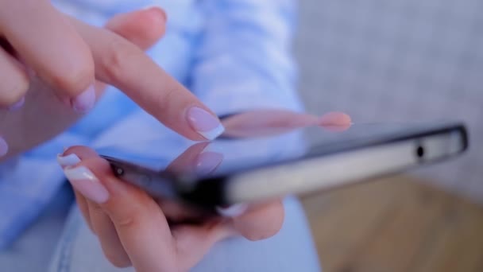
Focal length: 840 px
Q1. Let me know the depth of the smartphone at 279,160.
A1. 0.258 meters

